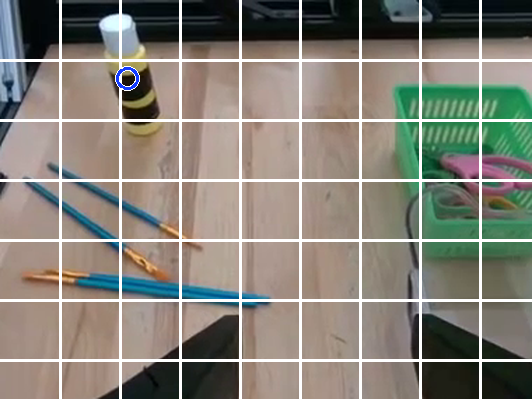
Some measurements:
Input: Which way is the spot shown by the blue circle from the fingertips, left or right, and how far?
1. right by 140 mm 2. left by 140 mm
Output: 2
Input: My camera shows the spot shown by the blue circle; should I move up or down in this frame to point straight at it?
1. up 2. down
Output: 1
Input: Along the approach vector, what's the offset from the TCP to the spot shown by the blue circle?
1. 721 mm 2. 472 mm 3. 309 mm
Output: 3
